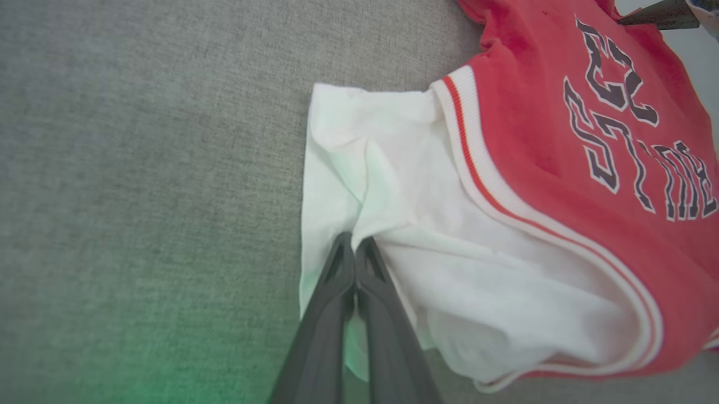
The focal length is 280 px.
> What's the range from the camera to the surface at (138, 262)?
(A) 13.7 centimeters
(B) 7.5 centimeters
(B)
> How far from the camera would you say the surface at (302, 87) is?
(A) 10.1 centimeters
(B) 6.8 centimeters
(A)
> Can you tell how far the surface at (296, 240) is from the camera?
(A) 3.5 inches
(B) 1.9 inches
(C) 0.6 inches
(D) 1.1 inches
(A)
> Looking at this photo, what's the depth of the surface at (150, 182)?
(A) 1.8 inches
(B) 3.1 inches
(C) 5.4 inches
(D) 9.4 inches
(B)
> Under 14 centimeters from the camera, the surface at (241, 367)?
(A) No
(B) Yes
(B)
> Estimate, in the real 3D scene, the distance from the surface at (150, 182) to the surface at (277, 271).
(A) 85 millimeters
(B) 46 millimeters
(B)
